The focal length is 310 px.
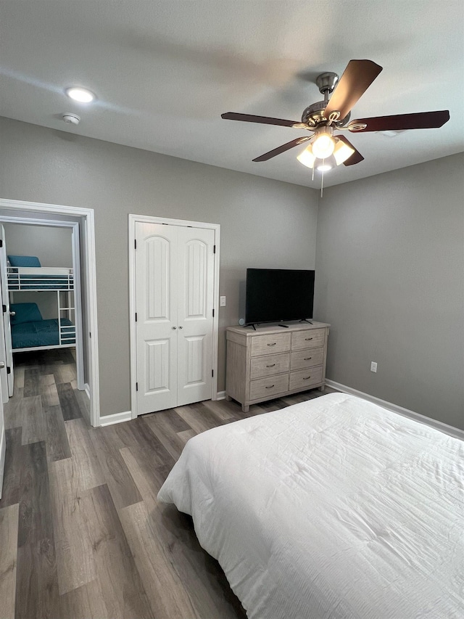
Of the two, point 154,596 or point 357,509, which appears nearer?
point 357,509

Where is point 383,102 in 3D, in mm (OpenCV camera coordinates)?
(1002, -1369, 2047)

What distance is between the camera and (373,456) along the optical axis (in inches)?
60.4

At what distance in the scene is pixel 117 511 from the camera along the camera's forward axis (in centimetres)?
193

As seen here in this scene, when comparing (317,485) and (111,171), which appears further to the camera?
(111,171)

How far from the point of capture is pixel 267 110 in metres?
2.21

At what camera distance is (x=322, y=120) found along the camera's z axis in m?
1.64

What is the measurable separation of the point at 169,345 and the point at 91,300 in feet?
2.98

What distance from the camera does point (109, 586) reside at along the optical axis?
4.82 feet

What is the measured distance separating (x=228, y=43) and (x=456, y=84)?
1.38 m

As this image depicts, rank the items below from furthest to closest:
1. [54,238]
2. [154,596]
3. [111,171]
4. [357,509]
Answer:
1. [54,238]
2. [111,171]
3. [154,596]
4. [357,509]

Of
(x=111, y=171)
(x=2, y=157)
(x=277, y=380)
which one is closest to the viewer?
(x=2, y=157)

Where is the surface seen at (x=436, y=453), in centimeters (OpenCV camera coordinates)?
(104, 73, 157)

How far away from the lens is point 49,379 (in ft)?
14.0

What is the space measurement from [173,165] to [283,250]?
1.69 metres

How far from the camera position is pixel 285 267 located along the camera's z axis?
4.05m

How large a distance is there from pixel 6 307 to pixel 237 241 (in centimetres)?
279

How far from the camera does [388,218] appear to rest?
3406mm

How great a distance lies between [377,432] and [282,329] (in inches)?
71.7

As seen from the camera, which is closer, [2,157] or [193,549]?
[193,549]

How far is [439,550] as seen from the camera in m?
1.02

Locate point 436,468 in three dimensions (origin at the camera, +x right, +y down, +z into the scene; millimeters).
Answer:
(959, 746, 1451)

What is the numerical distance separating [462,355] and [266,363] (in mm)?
1857
